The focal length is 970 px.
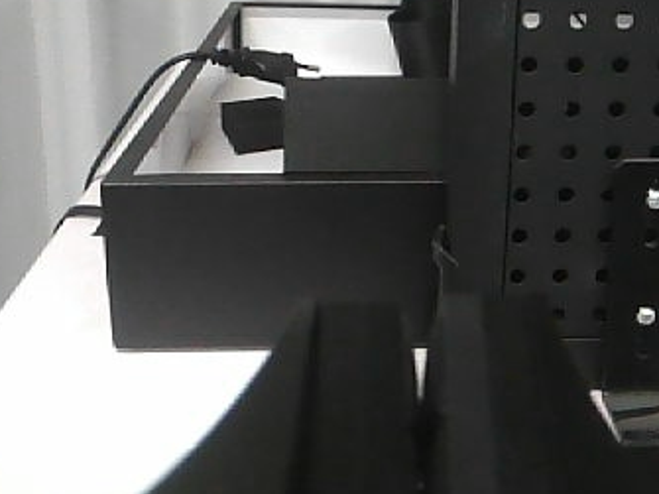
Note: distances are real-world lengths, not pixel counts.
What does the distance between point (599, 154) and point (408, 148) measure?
0.270 feet

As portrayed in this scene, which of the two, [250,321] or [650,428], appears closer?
[650,428]

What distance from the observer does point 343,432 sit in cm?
8.9

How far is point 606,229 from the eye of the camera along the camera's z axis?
34.9 centimetres

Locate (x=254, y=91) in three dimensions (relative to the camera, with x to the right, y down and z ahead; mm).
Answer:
(-48, -98, 614)

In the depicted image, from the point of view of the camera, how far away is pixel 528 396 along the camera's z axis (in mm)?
93

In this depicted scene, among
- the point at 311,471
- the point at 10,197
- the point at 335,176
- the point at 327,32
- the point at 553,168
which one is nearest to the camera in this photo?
the point at 311,471

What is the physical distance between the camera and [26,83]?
1127mm

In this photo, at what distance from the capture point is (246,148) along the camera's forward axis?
579 millimetres

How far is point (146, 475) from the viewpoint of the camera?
0.35 meters

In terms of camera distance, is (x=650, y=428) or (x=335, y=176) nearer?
(x=650, y=428)

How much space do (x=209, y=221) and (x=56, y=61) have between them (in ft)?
2.55

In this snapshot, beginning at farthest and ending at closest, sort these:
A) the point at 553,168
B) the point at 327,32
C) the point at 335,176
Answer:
1. the point at 327,32
2. the point at 335,176
3. the point at 553,168

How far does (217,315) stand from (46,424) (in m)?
0.07

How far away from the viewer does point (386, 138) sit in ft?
1.27

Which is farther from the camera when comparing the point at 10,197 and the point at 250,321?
the point at 10,197

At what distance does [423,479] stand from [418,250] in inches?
12.00

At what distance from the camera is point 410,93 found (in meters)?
0.39

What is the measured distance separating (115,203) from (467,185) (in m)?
0.14

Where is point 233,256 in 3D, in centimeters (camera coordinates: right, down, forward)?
(-3.8, 0.3, 39.0)

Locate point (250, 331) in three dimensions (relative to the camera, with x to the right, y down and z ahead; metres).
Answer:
(-0.031, 0.033, 0.404)

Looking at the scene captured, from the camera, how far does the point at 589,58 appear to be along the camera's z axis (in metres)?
0.32

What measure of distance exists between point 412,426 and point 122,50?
1.04 metres
